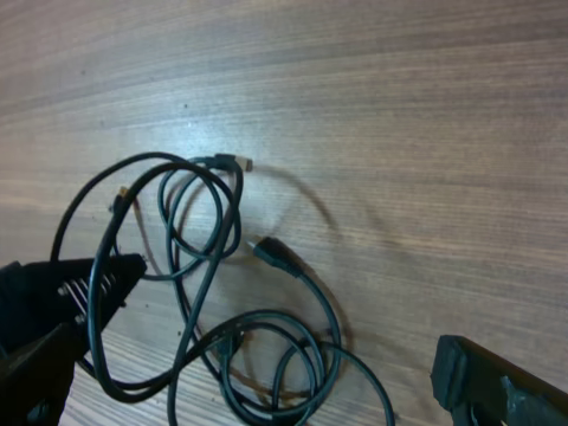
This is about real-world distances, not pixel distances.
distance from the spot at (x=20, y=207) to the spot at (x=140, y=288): 233 mm
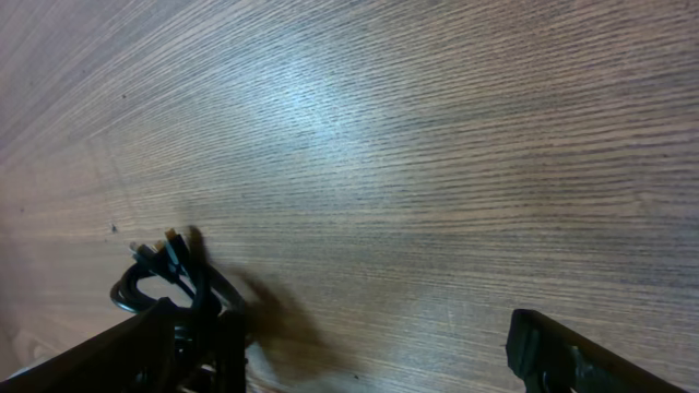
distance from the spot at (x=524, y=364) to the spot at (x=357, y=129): 126 mm
